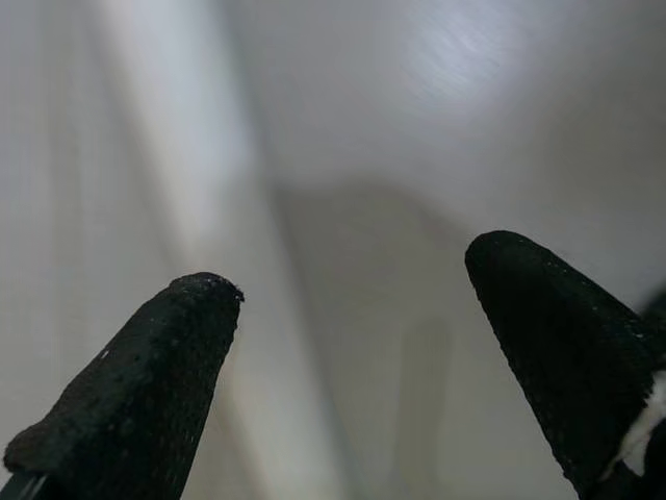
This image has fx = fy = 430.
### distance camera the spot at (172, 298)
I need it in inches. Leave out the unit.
3.2

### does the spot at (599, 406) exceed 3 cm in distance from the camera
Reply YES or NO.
YES

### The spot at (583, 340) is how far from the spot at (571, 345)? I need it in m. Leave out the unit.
0.003

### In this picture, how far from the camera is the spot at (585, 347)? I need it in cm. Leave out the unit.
6.5

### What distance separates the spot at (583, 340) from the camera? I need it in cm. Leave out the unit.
6.6

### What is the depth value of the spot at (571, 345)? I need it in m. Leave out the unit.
0.068

